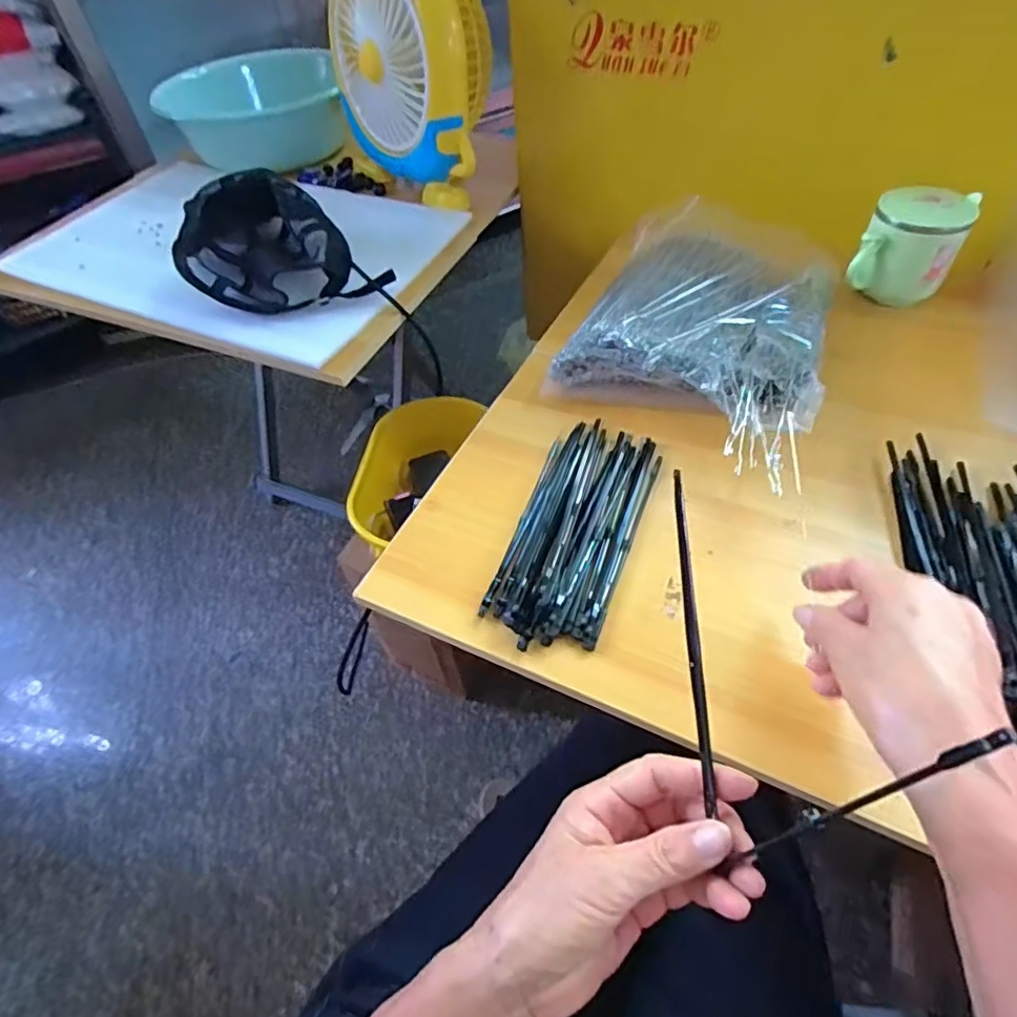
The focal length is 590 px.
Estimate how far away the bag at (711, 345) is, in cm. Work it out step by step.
Edges: (549, 367), (800, 490)
True size ≈ 24.5 cm
Apparent size = √((800 − 549)² + (490 − 367)²) = 280 px
Depth = focal length × true size ÷ apparent size = 590 × 24.5 ÷ 280 = 51.6 cm
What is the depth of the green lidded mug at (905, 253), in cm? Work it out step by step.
Edges: (940, 187), (881, 305)
True size ≈ 12.4 cm
Apparent size = √((940 − 881)² + (305 − 187)²) = 132 px
Depth = focal length × true size ÷ apparent size = 590 × 12.4 ÷ 132 = 55.4 cm
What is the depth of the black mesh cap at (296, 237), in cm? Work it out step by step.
Edges: (177, 270), (392, 270)
True size ≈ 23.6 cm
Apparent size = 392 − 177 = 215 px
Depth = focal length × true size ÷ apparent size = 590 × 23.6 ÷ 215 = 64.8 cm
